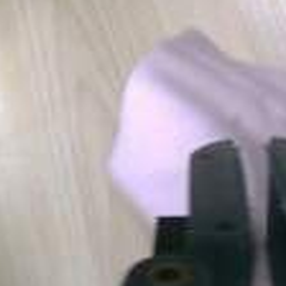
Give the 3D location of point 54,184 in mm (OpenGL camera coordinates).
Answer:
(-33, -16, -219)

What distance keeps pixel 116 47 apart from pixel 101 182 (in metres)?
0.05

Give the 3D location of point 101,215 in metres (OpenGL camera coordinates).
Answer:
(-0.015, -0.027, -0.210)

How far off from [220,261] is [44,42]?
0.17m

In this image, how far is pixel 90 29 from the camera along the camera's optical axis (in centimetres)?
22.6

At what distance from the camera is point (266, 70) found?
196 mm

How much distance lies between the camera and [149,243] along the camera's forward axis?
0.20 m

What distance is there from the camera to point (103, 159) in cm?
21.3

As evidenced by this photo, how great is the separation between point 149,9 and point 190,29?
19 mm

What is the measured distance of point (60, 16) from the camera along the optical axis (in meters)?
0.23

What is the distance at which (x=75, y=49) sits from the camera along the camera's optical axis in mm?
226

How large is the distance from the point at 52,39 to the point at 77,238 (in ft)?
0.27

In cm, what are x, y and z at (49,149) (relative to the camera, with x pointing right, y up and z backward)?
(-3.5, -0.3, -22.2)

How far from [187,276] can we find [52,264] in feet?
0.50

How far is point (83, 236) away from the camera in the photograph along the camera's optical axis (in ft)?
0.69

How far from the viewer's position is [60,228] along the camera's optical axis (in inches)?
8.44

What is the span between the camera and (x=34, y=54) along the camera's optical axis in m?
0.23
